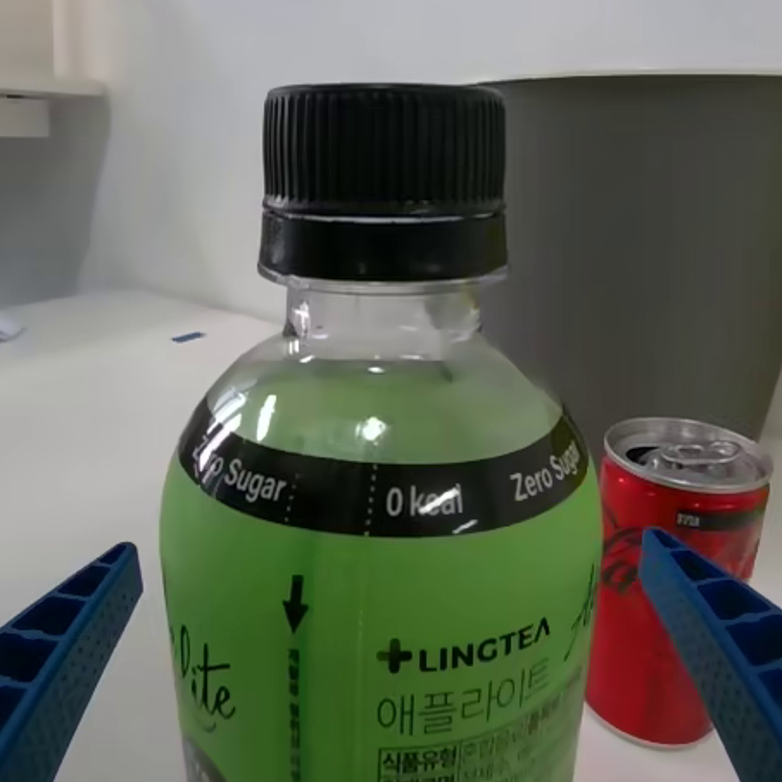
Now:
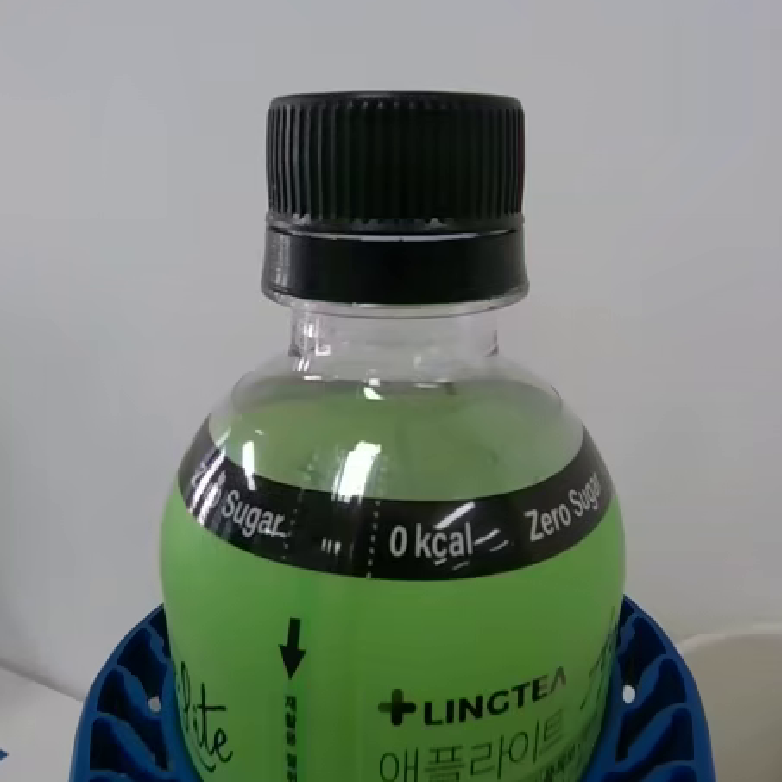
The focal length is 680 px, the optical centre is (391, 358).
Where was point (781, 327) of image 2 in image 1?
out of view
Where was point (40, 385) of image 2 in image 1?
out of view
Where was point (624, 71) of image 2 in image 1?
out of view
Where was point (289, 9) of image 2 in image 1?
out of view
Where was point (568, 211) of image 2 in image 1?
out of view
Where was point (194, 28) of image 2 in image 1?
out of view
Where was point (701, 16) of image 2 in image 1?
out of view
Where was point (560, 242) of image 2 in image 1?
out of view
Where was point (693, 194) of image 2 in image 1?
out of view
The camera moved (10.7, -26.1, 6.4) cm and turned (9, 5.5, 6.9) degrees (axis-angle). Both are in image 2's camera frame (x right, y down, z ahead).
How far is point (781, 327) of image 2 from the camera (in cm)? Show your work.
Same point in image 1: out of view, so can't triangulate
Estimated depth ≈ 33.0 cm
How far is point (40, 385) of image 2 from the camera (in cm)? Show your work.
Same point in image 1: out of view, so can't triangulate
Estimated depth ≈ 63.5 cm
